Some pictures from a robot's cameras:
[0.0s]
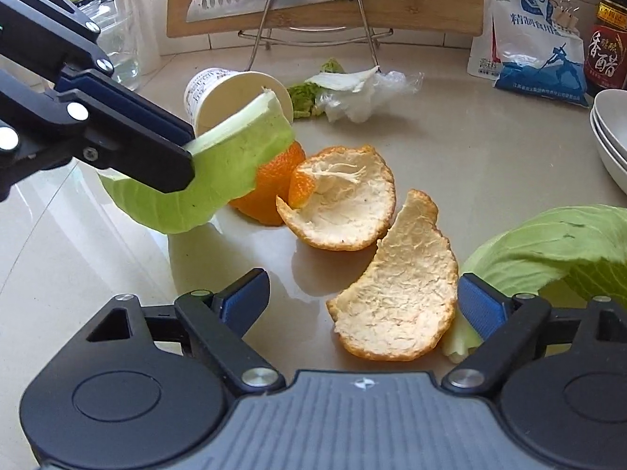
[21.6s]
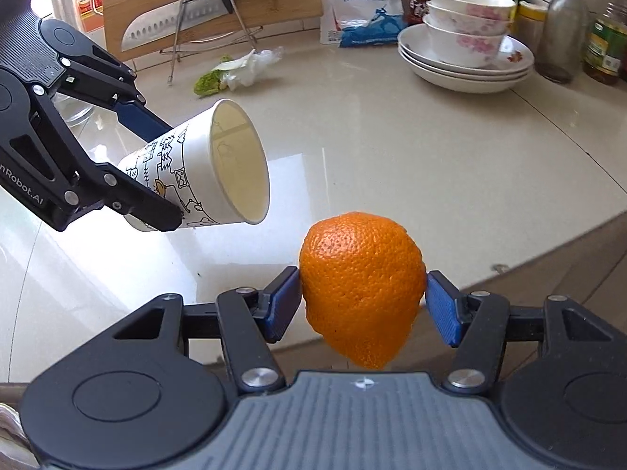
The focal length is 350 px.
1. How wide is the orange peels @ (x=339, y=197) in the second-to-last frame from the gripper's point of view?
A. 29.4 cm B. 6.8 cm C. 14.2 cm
B.
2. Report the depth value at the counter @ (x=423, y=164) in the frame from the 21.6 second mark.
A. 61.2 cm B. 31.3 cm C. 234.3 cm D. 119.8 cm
B.
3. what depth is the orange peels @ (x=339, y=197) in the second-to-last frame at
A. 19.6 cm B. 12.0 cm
A.
